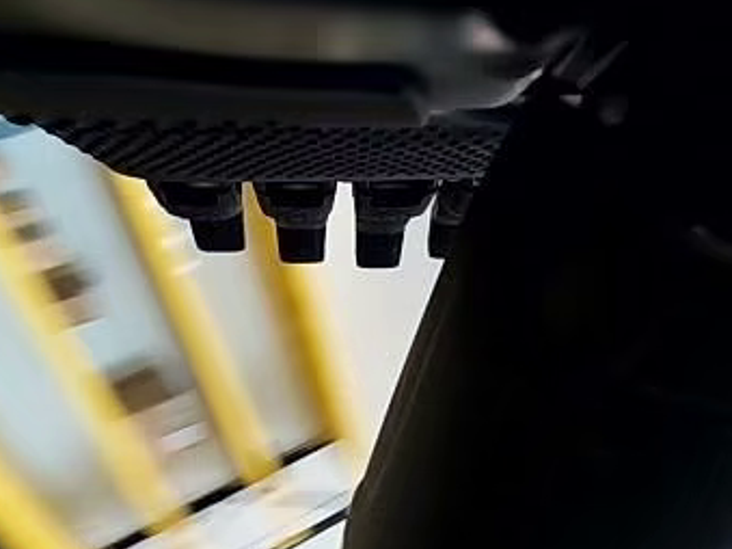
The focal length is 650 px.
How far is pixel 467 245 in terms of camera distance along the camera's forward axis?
6.9 cm

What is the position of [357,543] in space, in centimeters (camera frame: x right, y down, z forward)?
(-0.1, 3.6, 8.5)

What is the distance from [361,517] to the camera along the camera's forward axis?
0.084 metres

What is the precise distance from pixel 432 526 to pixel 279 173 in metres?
0.055

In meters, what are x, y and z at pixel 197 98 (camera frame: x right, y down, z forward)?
(-0.018, -0.018, 0.069)

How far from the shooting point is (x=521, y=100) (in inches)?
2.54

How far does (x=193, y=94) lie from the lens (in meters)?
0.068

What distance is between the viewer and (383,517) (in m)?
0.079

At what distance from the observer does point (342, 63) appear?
0.062m

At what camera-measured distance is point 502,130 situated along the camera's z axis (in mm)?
74

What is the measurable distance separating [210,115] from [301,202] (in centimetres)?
7.1

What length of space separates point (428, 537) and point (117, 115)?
59 mm

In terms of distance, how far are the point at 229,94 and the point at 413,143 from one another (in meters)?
0.026

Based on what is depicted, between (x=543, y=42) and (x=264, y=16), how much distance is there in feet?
0.080

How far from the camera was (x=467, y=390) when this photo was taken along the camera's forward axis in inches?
2.69

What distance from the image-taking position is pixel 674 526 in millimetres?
67

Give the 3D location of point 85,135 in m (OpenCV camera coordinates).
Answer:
(-0.035, -0.017, 0.082)
